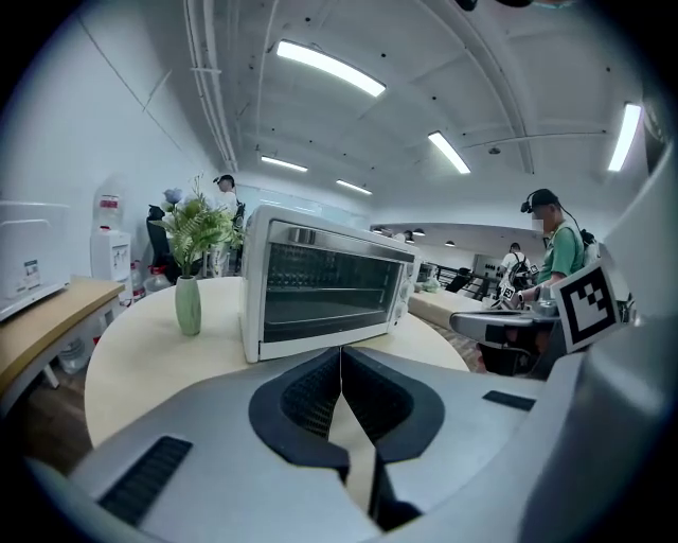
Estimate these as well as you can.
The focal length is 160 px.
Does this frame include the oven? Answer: Yes
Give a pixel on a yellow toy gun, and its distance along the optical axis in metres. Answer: I don't see the yellow toy gun anywhere in the frame.
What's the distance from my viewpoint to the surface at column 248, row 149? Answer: Around 3.94 m
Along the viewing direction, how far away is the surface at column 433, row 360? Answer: Around 0.36 m
